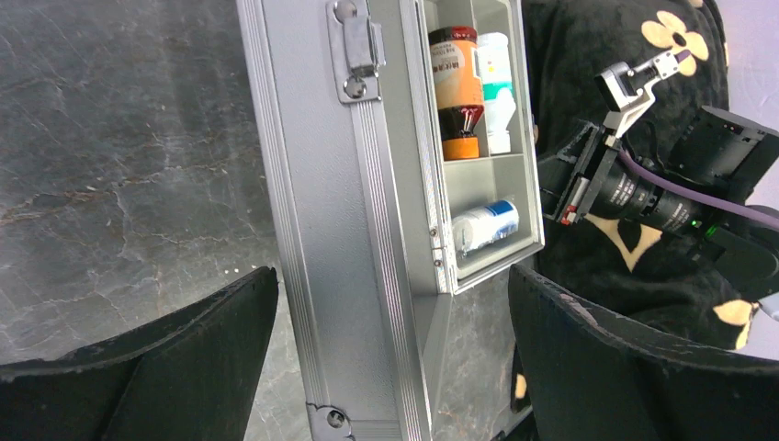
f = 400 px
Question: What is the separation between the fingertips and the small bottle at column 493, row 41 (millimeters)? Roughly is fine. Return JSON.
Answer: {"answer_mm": 265}

